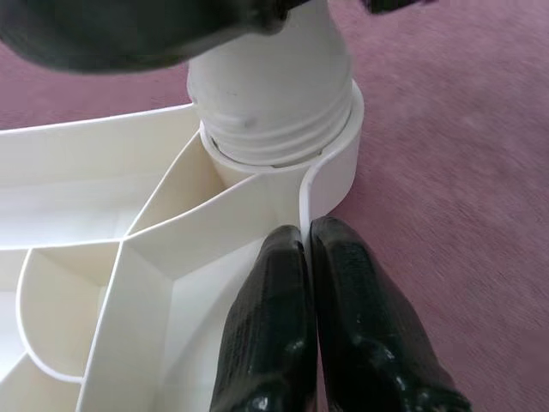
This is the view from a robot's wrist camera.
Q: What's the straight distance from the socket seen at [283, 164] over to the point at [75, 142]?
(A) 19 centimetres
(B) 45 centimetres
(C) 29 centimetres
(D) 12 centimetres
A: D
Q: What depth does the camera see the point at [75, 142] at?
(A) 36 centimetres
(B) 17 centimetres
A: B
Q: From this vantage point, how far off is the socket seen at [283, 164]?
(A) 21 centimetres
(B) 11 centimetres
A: B
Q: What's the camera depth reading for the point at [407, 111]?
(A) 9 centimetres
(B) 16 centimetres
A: B
